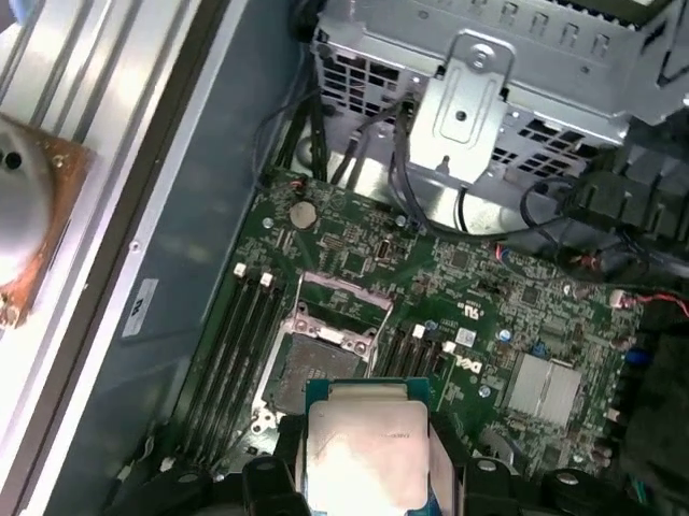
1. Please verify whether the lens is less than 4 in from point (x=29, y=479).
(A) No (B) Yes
A
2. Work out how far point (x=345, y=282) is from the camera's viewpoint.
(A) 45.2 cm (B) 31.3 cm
B
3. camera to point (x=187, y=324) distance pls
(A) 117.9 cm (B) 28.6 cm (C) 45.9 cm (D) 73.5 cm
B
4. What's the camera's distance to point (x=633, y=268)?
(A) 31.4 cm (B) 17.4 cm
A
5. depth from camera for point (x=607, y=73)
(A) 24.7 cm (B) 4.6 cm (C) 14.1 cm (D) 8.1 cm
A
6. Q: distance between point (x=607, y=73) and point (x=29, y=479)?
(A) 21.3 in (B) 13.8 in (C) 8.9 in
B
